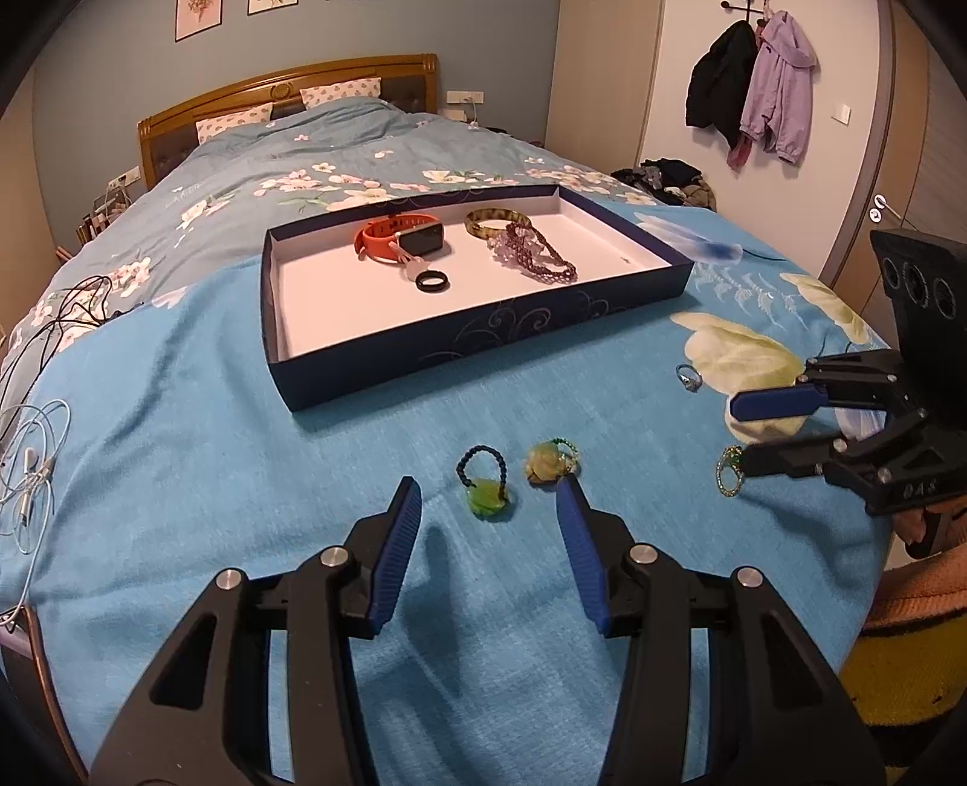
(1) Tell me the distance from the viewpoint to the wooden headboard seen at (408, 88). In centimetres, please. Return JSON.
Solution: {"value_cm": 156.7}
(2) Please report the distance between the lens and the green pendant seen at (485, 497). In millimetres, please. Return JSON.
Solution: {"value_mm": 137}
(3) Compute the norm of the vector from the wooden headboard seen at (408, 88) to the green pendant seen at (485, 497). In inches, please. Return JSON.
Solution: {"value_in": 90.8}
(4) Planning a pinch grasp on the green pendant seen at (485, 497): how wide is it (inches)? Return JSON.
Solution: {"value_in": 0.6}
